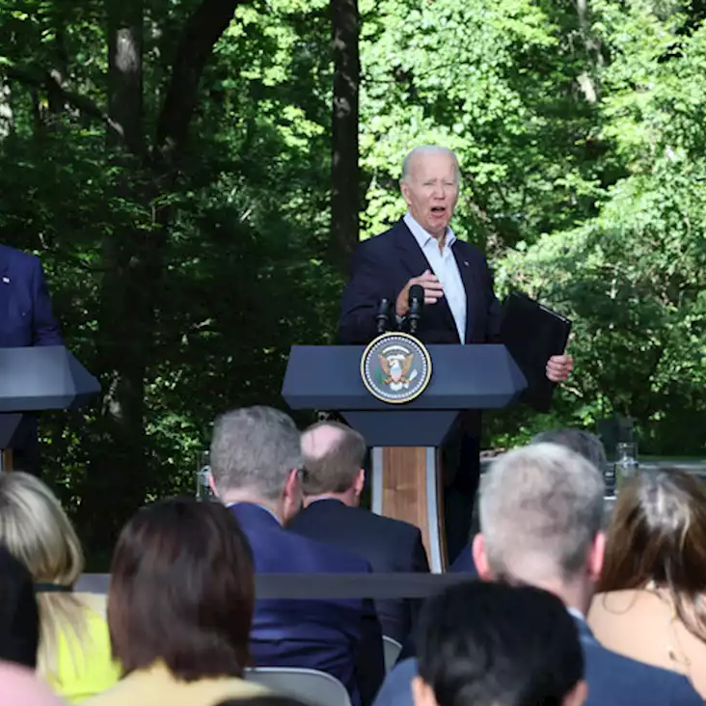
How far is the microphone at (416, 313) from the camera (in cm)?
1289.8
